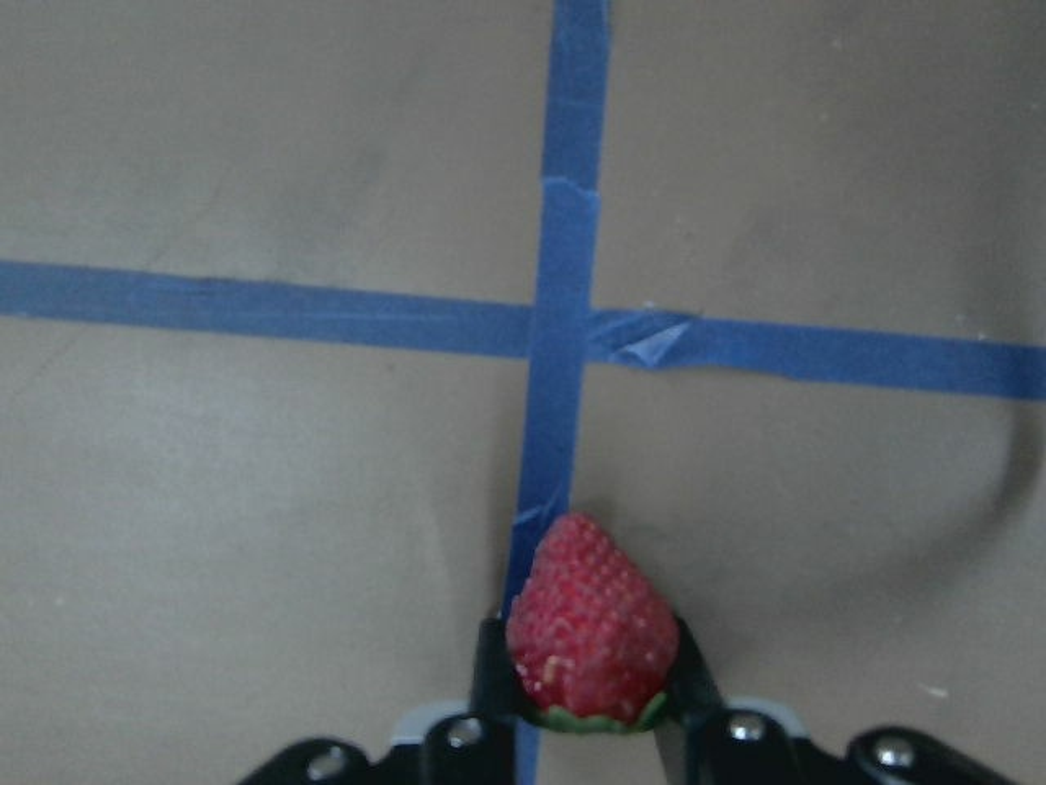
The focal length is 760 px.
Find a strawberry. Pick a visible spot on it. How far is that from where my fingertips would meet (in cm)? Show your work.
Where the fingertips would meet: at (582, 668), depth ≈ 16.0 cm
Strawberry: at (590, 630), depth ≈ 12.2 cm
Forward = object depth - fingertip depth = 12.2 - 16.0 = -3.8 cm
Right of the fingertips ≈ -0.2 cm
Down from the fingertips ≈ -2.0 cm
Total distance = sqrt(forward^2 + right^2 + down^2) = sqrt((-3.8)^2 + (-0.2)^2 + (-2.0)^2) = 4.3 cm
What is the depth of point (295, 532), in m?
0.15
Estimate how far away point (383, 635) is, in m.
0.15
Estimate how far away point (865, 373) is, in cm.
13.9
